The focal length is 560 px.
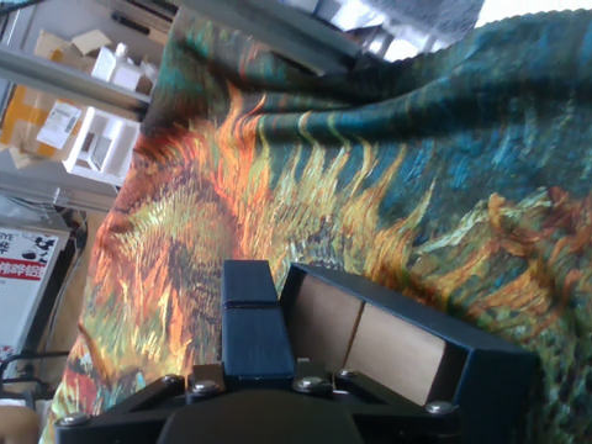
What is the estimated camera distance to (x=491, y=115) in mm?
368

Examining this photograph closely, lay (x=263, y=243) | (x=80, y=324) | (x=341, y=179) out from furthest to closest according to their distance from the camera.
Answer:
(x=80, y=324) → (x=263, y=243) → (x=341, y=179)

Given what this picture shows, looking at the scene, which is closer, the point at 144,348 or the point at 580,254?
the point at 580,254

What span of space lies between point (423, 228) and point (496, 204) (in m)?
0.057

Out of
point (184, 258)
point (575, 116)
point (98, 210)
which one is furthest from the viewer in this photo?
point (98, 210)

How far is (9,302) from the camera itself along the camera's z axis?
2.973 metres

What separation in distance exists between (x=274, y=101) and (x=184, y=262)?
0.210 meters

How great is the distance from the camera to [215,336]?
56.0cm

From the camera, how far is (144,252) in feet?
2.288

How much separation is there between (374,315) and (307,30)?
0.676 ft

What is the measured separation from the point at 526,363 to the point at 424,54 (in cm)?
23.3

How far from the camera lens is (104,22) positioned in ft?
5.771

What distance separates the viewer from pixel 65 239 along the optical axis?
117.71 inches

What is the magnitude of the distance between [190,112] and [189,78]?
47 millimetres

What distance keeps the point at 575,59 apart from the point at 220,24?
0.684 feet

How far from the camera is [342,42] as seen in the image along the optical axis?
1.389ft

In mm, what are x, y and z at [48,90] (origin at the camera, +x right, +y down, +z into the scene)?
(-265, -141, 585)

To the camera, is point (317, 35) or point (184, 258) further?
point (184, 258)

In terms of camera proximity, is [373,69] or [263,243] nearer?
[373,69]

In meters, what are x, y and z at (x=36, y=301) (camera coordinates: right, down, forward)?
(-1.452, 0.445, 3.061)

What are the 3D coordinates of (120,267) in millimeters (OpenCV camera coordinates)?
(-236, 61, 739)

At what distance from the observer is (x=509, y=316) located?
349 millimetres

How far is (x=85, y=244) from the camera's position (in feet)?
10.210
